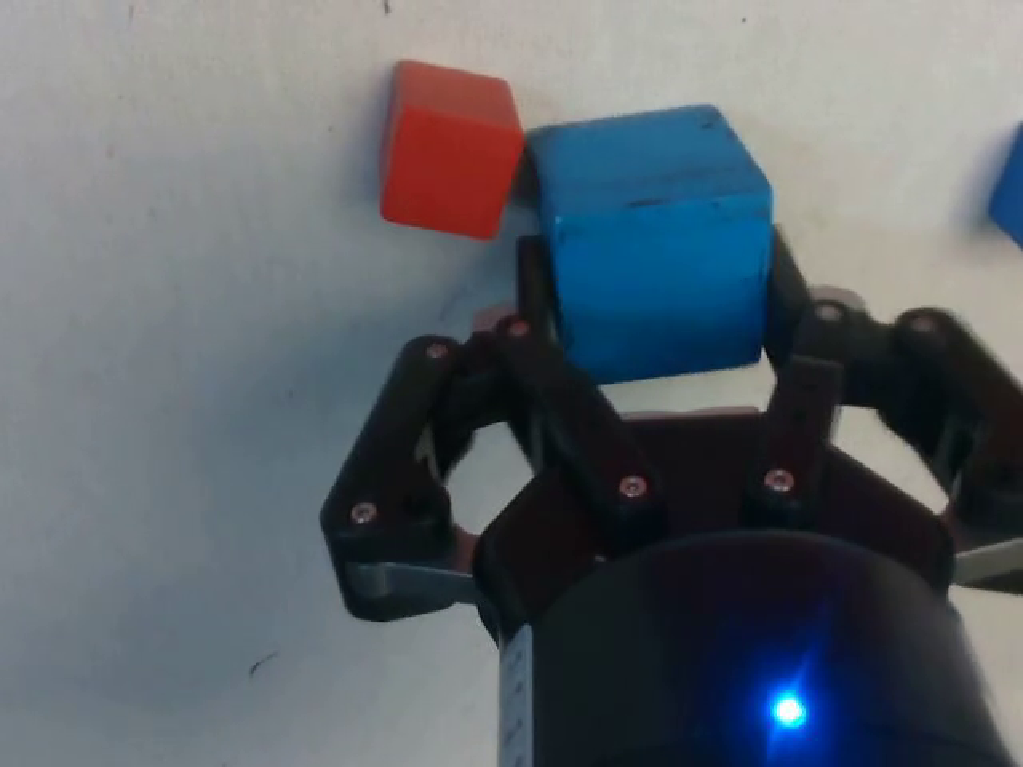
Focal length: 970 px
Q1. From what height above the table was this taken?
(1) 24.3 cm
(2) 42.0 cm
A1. (1) 24.3 cm

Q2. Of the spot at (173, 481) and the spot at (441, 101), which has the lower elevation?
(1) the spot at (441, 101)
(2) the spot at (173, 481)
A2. (2) the spot at (173, 481)

